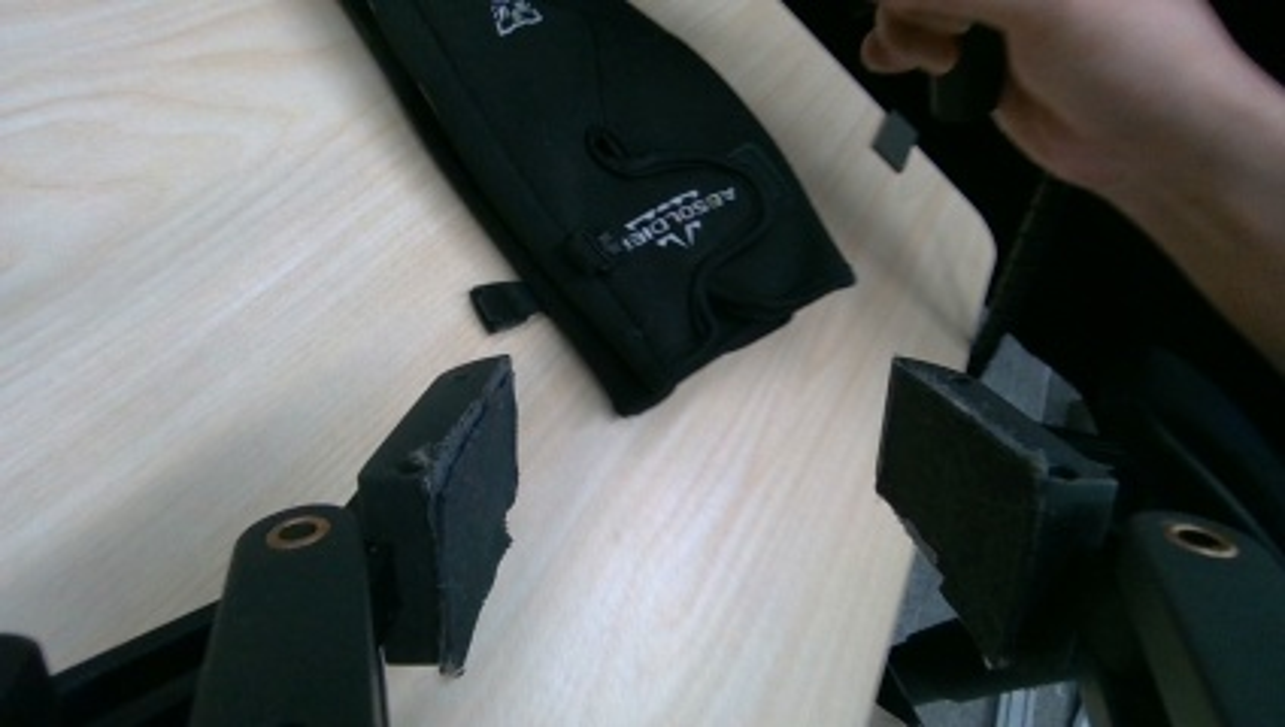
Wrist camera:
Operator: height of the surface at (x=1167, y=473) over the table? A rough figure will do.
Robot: approximately 3 centimetres
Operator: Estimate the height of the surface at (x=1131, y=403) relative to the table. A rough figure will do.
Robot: approximately 4 centimetres
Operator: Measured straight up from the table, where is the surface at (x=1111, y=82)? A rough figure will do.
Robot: approximately 11 centimetres
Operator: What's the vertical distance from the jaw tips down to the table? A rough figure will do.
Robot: approximately 7 centimetres
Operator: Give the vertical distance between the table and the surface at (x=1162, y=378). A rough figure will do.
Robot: approximately 4 centimetres
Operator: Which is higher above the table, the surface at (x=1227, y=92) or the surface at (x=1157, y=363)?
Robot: the surface at (x=1227, y=92)
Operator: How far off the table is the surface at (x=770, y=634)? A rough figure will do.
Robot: approximately 0 centimetres
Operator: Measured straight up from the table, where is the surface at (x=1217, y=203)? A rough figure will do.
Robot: approximately 11 centimetres
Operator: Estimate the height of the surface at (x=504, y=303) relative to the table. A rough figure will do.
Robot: approximately 0 centimetres
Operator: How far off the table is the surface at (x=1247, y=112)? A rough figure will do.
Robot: approximately 12 centimetres
